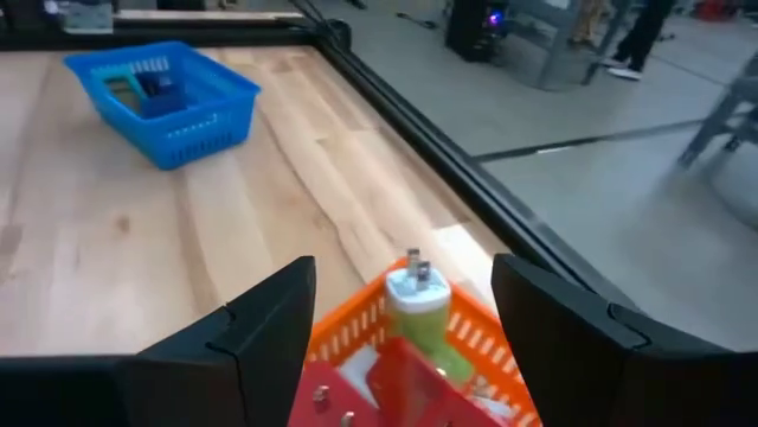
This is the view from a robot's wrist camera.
With respect to the gripper tips, the lateral displacement of the red block seen at (397, 378) is 0.3 centimeters left.
Depth-wise, along the approach, the red block seen at (397, 378) lies in front of the fingers by 3.3 centimeters.
Judging by the wrist camera, the tool tip reaches alignment with the red block seen at (397, 378) by moving down.
